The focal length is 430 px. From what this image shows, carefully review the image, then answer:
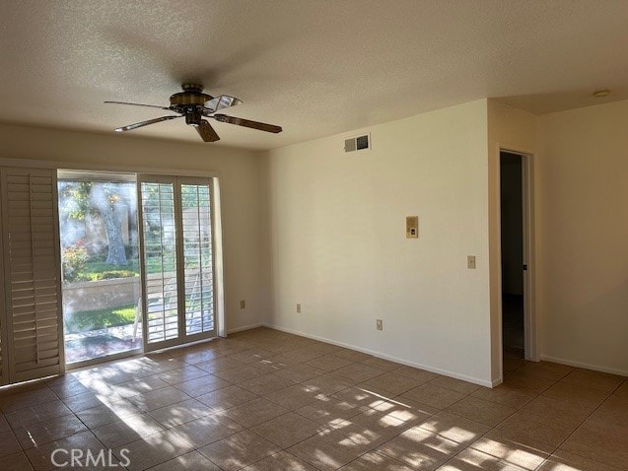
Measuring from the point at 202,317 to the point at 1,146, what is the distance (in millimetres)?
2784

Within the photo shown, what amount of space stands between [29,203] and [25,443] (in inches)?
88.2

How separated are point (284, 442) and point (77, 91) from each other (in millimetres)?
2866

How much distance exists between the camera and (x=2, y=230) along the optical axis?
3999mm

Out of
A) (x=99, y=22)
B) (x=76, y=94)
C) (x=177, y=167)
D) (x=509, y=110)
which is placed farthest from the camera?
(x=177, y=167)

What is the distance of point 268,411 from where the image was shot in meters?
3.34

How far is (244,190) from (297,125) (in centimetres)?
173

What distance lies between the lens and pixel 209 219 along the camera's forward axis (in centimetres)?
551

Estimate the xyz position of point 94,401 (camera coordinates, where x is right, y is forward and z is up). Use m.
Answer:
(-1.84, 3.62, -1.39)

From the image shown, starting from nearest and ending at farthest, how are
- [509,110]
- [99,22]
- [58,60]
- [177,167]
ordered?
1. [99,22]
2. [58,60]
3. [509,110]
4. [177,167]

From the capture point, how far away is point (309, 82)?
3.08m

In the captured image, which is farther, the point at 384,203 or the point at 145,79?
the point at 384,203

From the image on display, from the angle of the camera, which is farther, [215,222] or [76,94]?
[215,222]

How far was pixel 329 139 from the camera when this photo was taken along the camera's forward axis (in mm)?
5055

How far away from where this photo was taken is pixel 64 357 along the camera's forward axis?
437 centimetres

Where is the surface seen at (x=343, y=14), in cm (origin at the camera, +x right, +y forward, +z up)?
(14, 208, 107)

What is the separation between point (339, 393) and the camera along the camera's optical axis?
3.66 m

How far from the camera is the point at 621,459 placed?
2545 mm

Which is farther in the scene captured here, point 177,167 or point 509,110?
point 177,167

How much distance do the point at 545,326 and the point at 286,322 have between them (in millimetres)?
3095

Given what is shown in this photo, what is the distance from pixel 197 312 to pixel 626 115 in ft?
16.1

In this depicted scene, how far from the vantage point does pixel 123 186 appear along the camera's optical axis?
491 centimetres

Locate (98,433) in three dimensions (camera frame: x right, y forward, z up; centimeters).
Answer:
(-153, 306, -140)
